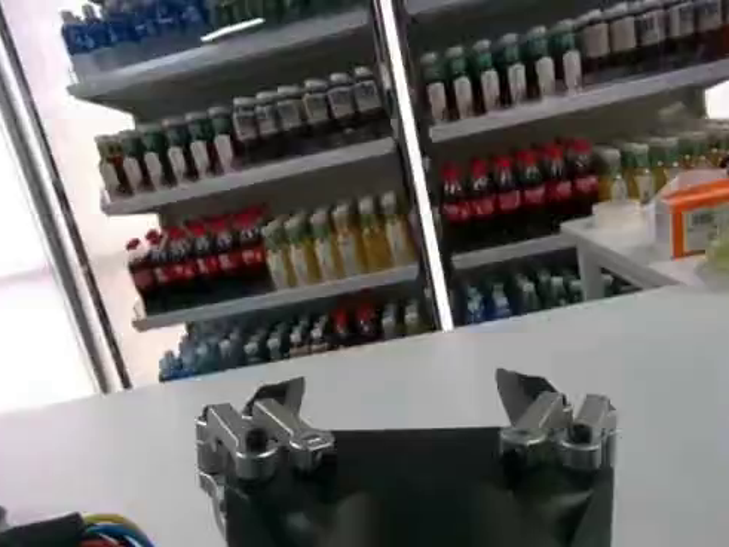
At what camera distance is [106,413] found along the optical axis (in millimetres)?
645

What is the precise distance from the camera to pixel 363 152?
54.05 inches

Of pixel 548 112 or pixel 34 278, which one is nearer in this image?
pixel 548 112

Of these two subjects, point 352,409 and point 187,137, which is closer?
point 352,409

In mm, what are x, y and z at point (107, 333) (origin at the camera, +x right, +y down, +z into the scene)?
(-744, 175, 1457)

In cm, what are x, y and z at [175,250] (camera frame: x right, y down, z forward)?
(-56.2, -6.8, 150.0)

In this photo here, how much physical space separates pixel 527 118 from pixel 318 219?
643 millimetres

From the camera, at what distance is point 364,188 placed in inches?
67.33

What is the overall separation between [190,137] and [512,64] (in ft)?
3.060

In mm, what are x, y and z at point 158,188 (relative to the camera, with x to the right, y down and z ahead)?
(-608, -251, 1486)

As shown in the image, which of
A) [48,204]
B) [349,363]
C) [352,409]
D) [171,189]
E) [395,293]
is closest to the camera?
[352,409]

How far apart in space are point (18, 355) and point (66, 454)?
223.1cm

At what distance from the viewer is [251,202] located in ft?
5.714

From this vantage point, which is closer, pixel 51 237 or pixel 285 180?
pixel 285 180

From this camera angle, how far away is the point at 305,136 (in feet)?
4.689

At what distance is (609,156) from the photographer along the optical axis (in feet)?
4.276

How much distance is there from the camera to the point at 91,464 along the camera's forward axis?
51.9 centimetres

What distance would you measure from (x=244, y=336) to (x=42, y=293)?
1270 mm

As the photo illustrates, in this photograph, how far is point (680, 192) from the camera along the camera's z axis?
2.485 feet

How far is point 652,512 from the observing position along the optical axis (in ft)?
0.941

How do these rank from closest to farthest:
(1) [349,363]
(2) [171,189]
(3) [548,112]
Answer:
(1) [349,363]
(3) [548,112]
(2) [171,189]

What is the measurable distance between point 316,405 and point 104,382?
7.001 ft

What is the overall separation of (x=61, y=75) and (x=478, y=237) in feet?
5.857
